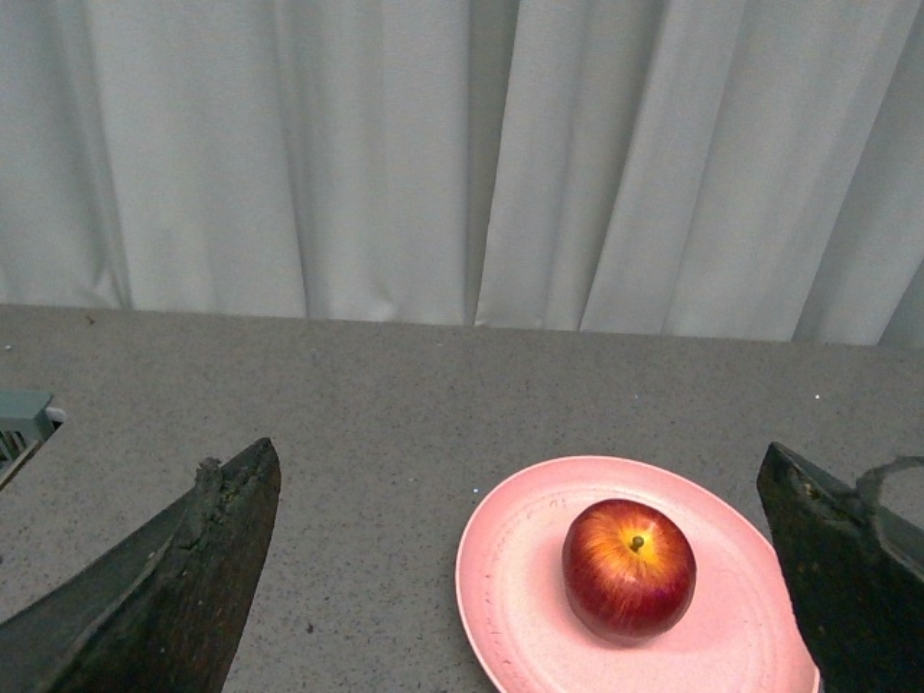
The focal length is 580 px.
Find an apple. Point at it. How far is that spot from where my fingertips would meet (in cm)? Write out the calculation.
Where the fingertips would meet: pixel (519, 460), depth ≈ 10.2 cm
Apple: pixel (628, 568), depth ≈ 33.4 cm
Ahead = object depth − fingertip depth = 33.4 − 10.2 = 23.2 cm
Right of the fingertips ≈ 8.7 cm
Down from the fingertips ≈ 10.5 cm
Distance = √(ahead² + right² + down²) = √(23.2² + 8.7² + 10.5²) = 26.9 cm
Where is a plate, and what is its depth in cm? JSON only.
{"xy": [506, 576], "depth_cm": 39.9}
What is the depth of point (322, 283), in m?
0.684
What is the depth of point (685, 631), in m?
0.371
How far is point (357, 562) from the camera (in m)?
0.411
